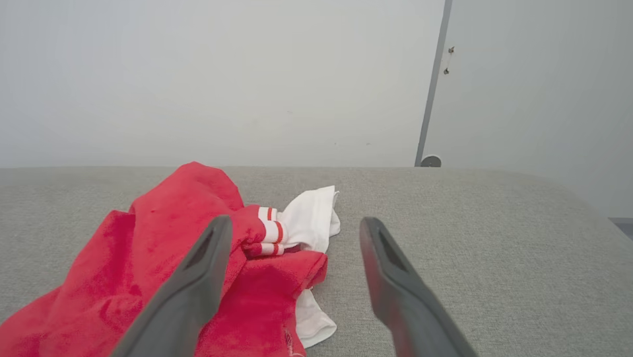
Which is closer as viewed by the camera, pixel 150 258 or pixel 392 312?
pixel 392 312

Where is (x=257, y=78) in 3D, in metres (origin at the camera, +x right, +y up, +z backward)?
(-0.108, 0.181, -0.594)

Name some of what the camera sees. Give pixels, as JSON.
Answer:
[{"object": "garment", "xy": [161, 276]}]

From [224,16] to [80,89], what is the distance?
32.1 cm

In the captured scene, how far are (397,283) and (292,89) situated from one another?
1.840ft

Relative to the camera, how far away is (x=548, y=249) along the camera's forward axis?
322 millimetres

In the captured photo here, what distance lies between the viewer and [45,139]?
648 millimetres

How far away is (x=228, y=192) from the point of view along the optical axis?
29.7 centimetres

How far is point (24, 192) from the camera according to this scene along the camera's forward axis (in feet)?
1.301

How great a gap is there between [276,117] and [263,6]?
188 mm

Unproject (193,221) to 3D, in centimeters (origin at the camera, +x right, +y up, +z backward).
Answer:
(-8.7, -3.1, -22.6)

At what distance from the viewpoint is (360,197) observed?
15.28 inches

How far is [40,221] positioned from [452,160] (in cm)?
73.2

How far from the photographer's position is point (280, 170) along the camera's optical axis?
459 millimetres

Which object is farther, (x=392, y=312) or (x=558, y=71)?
(x=558, y=71)

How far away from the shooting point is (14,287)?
0.838ft

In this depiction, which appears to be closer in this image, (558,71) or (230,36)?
(230,36)

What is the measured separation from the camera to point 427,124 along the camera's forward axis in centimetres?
69.3
